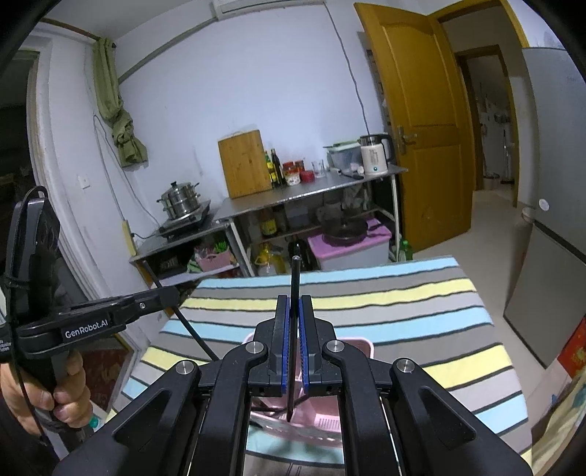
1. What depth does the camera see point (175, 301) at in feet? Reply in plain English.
Close to 0.6 ft.
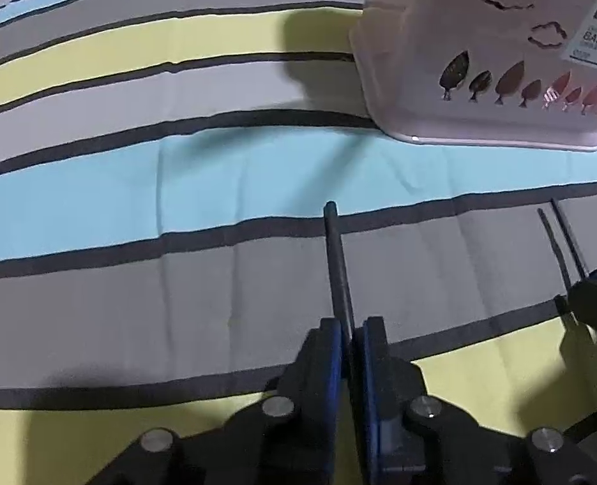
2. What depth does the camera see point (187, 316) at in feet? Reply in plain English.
Close to 0.4 ft.
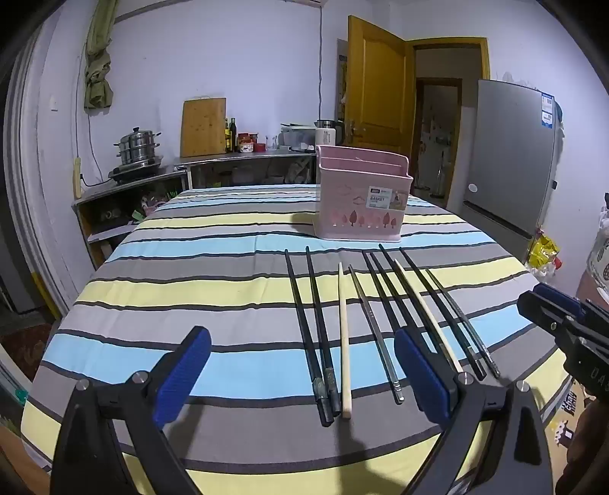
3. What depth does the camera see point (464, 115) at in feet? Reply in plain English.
Close to 6.6 ft.
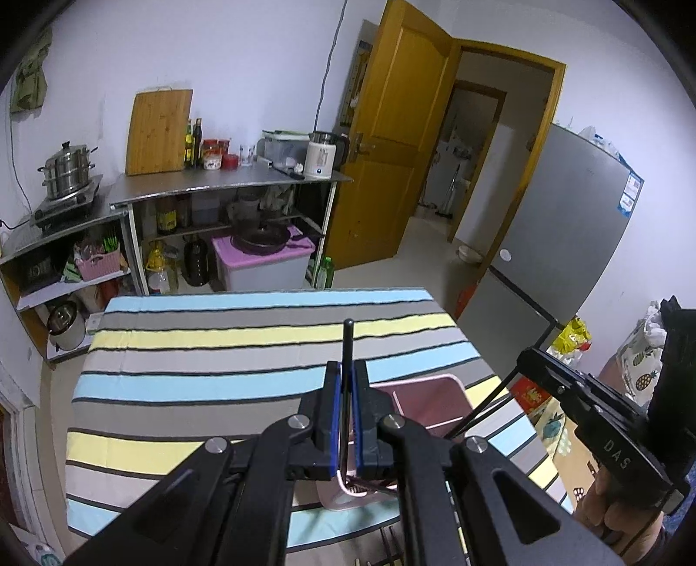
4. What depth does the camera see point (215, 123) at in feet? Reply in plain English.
Close to 3.5 ft.
